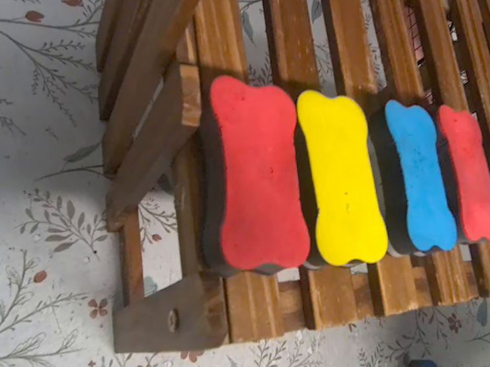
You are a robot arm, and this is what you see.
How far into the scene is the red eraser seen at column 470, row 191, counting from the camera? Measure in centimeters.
About 21.9 centimeters.

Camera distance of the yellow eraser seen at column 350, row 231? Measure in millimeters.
Close to 177 millimeters.

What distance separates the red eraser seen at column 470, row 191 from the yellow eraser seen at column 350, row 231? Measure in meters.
About 0.081 meters apart.

